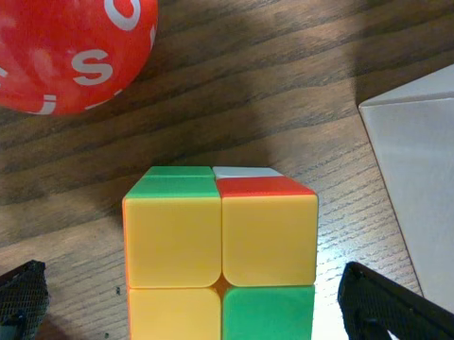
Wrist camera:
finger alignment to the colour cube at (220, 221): right 0.009 meters; up 0.027 meters
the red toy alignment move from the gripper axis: left 0.030 meters; up 0.065 meters
